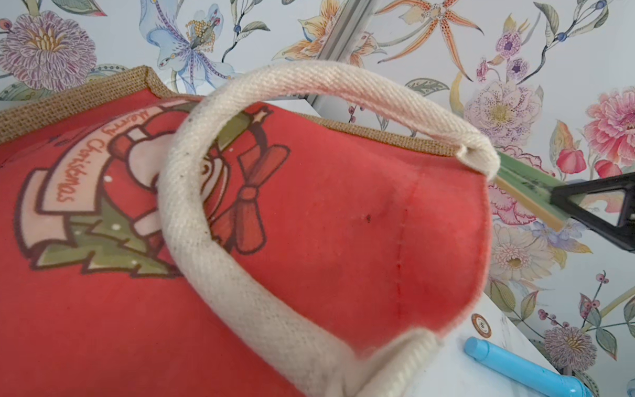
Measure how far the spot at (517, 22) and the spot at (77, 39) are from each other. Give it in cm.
61.0

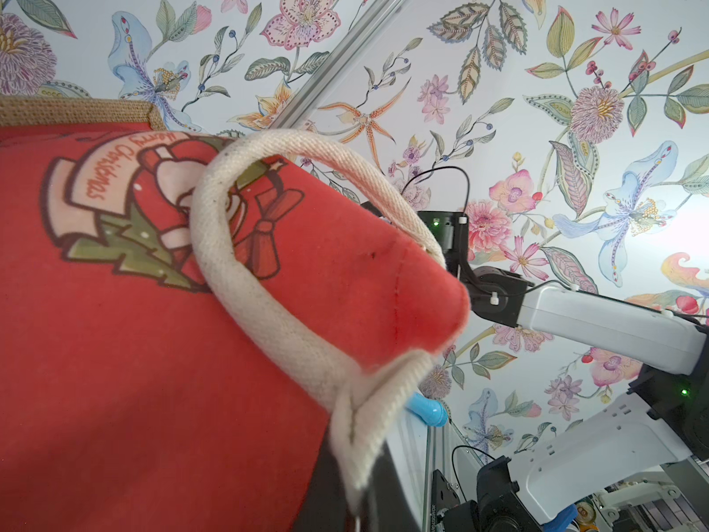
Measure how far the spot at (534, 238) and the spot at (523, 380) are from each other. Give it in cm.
31.9

